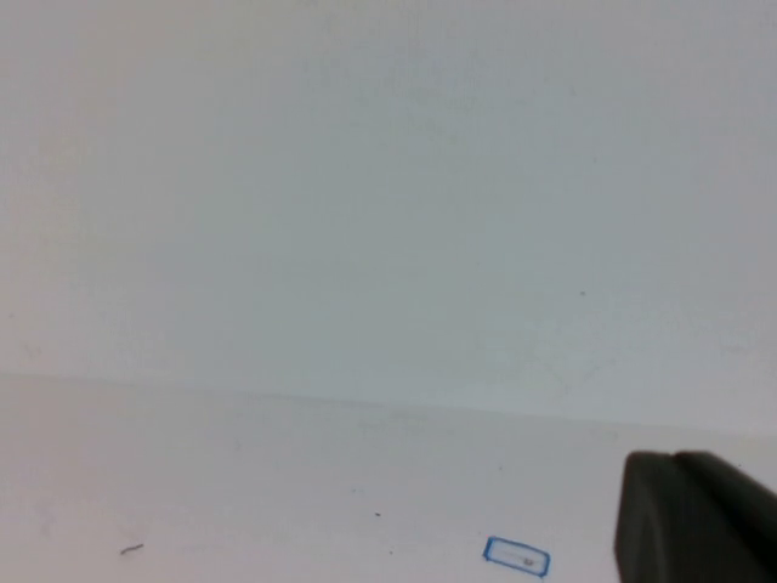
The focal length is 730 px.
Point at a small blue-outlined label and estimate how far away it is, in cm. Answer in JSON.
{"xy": [516, 555], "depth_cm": 42.9}
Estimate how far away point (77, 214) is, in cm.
52.0
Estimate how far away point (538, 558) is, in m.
0.430
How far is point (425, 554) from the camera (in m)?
0.425
